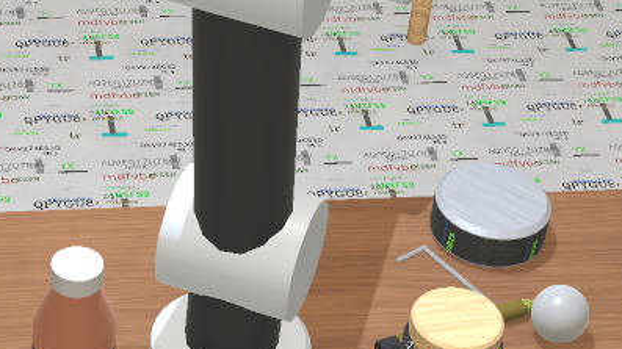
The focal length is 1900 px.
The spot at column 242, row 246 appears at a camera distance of 1.13 m.
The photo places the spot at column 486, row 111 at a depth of 2.64 m.
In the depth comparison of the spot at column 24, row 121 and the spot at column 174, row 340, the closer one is the spot at column 174, row 340.
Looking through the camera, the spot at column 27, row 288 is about 1.29 m away.
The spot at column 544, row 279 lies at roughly 1.36 m from the camera.
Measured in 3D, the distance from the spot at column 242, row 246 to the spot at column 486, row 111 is 1.54 m.
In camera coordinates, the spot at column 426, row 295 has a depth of 1.14 m.
